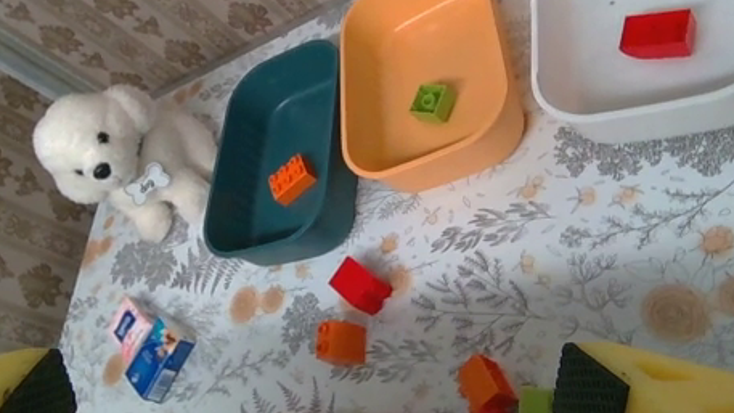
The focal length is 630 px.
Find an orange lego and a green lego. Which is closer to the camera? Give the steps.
Orange lego: at (291, 177), depth ≈ 67.8 cm
Green lego: at (434, 100), depth ≈ 59.6 cm
Compare the depths: 59.6 < 67.8
Closer: green lego
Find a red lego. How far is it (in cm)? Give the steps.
Location: (657, 34)
Edge pixels: (657, 12), (657, 58)
Apparent size = 58 − 12 = 46 px
True size ≈ 3.7 cm
Distance = focal length × true size / apparent size = 630 × 3.7 / 46 = 50.7 cm
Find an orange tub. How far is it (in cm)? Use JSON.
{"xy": [415, 32], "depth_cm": 69.0}
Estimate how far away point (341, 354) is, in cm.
53.3
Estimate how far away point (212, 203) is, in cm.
67.7
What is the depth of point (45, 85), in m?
1.028
